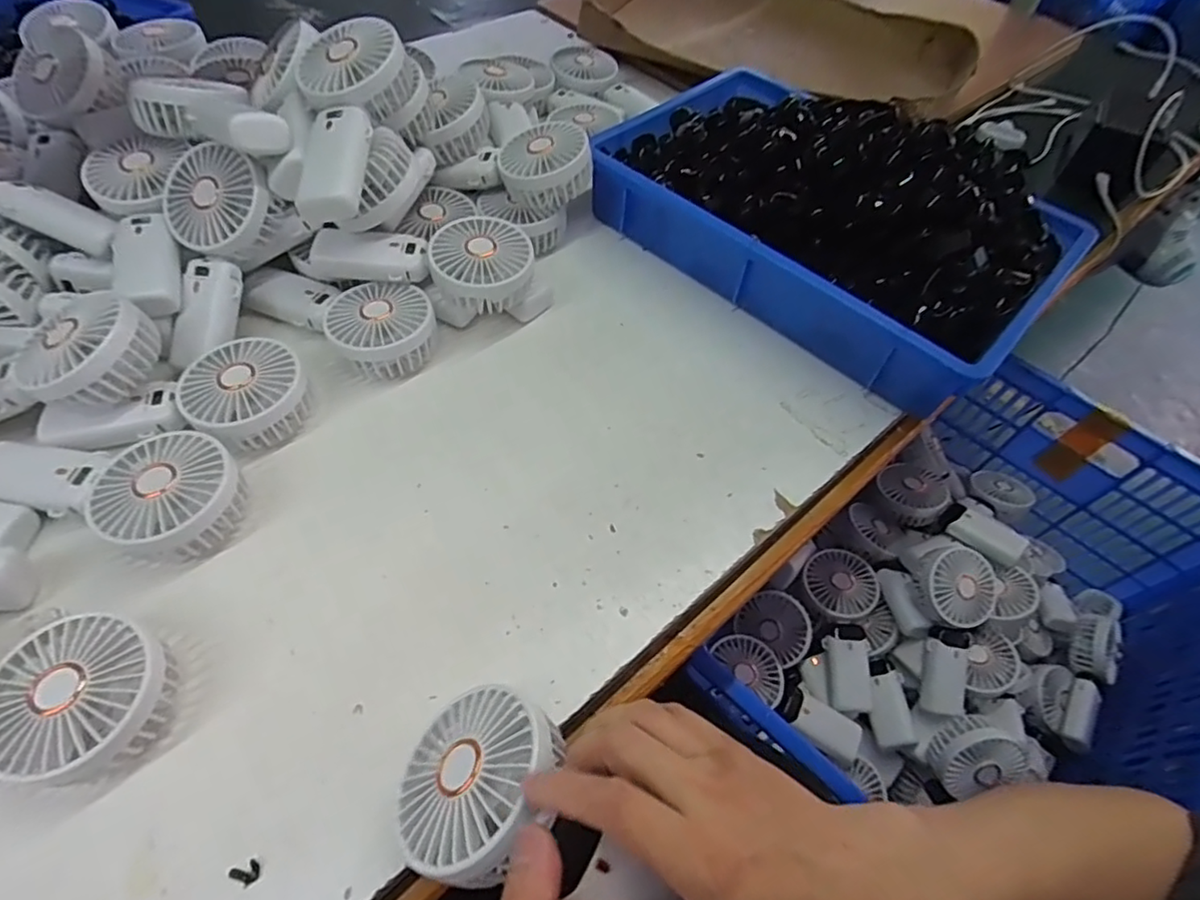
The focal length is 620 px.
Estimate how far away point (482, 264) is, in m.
0.508
